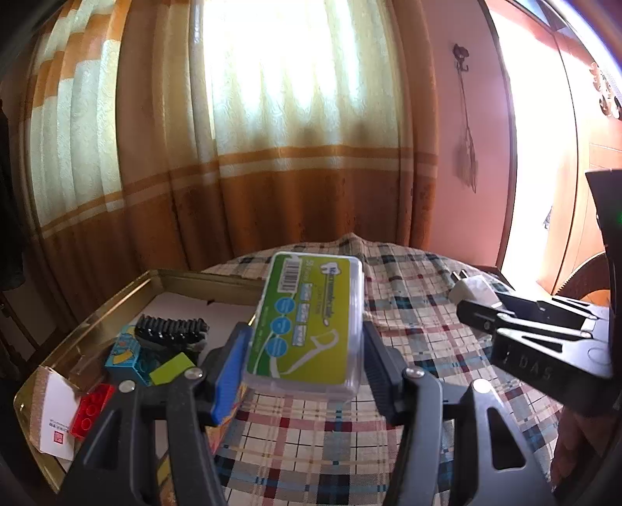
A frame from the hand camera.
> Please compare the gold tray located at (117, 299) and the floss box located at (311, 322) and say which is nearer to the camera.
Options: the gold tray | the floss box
the floss box
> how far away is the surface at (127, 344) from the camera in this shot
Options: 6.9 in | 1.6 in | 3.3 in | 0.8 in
6.9 in
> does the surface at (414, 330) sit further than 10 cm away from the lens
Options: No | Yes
Yes
